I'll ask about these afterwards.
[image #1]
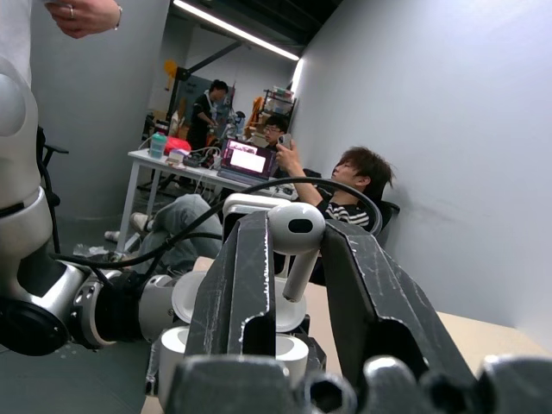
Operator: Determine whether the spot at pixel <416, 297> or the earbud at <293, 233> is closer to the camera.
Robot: The spot at pixel <416, 297>, I think.
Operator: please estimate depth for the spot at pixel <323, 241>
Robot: Roughly 10.3 cm from the viewpoint.
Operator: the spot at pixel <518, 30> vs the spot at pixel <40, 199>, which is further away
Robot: That's the spot at pixel <518, 30>.
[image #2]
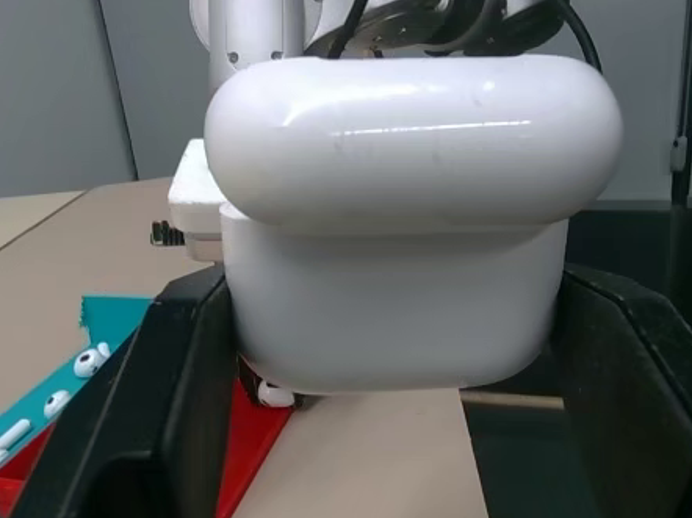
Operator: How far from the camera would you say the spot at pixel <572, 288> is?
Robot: Estimated at 9.2 cm.
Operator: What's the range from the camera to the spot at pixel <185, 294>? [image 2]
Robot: About 8.4 cm from the camera.
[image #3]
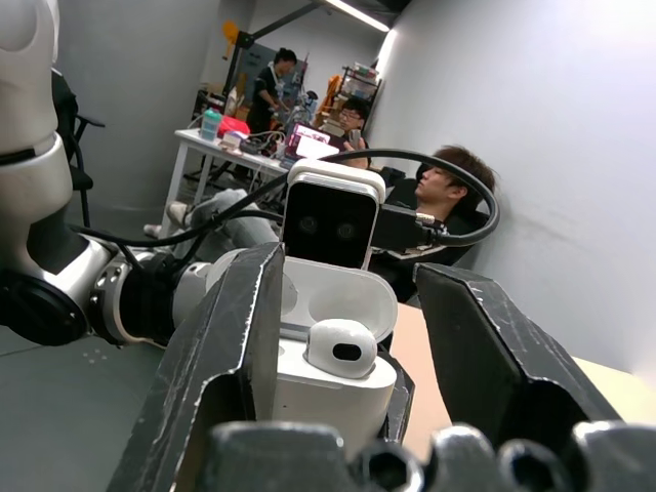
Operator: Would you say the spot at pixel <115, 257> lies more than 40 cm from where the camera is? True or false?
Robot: False.
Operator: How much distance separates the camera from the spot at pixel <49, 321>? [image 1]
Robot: 27.4 cm, roughly.
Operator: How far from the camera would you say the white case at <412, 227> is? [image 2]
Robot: 7.7 cm, roughly.
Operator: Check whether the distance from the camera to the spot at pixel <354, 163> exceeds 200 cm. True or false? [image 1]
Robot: False.
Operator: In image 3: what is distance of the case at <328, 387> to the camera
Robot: The depth is 11.0 cm.
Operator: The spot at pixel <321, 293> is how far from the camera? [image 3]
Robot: Around 16.3 cm.
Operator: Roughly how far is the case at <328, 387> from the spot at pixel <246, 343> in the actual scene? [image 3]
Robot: I get 5.7 cm.
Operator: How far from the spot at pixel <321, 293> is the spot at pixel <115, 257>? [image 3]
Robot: ~20.3 cm
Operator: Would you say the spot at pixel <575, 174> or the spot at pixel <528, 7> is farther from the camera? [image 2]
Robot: The spot at pixel <528, 7> is deeper.
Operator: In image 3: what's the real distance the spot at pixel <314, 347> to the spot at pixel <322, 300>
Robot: That's roughly 4.5 cm.
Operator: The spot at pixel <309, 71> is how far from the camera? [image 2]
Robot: Roughly 7.3 cm from the viewpoint.
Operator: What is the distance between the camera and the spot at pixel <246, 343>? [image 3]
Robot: I'd estimate 6.0 cm.
